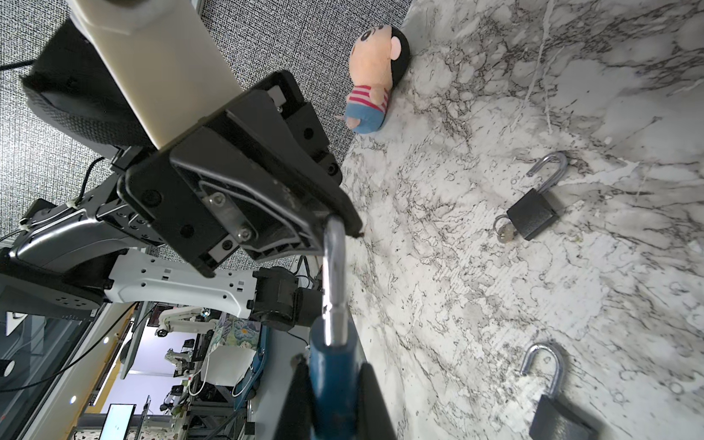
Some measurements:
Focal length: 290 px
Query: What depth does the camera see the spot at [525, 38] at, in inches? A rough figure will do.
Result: Its depth is about 12in.
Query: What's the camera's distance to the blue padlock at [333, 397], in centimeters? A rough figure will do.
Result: That's 7cm.
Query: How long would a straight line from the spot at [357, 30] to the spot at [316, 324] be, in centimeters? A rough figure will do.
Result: Straight line: 70cm.
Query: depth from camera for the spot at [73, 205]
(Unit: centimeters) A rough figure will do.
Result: The spot at [73, 205] sits about 27cm away.
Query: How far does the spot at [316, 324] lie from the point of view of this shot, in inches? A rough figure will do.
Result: I'd estimate 3in.
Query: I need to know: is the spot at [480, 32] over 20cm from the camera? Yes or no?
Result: Yes.
